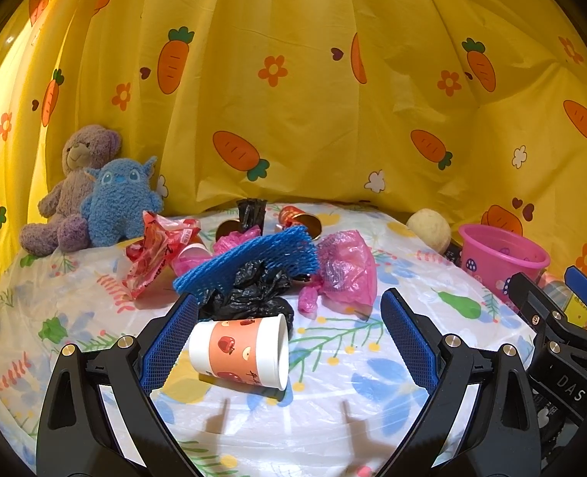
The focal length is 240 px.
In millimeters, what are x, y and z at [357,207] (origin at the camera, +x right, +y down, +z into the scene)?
(175, -84, 615)

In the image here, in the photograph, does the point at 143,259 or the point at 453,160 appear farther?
the point at 453,160

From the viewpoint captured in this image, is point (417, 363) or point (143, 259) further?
point (143, 259)

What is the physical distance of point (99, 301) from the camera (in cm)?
24.7

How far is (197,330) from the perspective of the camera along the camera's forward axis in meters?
0.182

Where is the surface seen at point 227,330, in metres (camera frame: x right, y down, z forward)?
(-0.055, 0.078, 0.180)

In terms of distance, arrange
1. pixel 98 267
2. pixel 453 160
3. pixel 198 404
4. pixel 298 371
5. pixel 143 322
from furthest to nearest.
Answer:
pixel 453 160 > pixel 98 267 > pixel 143 322 > pixel 298 371 > pixel 198 404

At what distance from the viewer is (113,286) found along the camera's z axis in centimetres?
28.4

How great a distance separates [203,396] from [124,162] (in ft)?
1.608

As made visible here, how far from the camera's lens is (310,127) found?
1.594ft

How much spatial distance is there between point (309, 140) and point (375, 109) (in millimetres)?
190

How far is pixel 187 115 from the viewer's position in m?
0.395

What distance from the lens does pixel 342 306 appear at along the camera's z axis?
11.81 inches

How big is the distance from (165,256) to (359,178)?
45.6cm

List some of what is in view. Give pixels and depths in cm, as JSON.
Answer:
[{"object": "black bag", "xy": [254, 292], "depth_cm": 23.5}, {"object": "paper cup", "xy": [241, 350], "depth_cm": 16.5}, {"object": "yellow carrot curtain", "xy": [312, 100], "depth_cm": 45.2}]

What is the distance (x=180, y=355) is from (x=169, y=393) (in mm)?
49

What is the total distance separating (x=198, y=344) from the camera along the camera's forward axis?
172 millimetres

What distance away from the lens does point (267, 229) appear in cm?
51.0
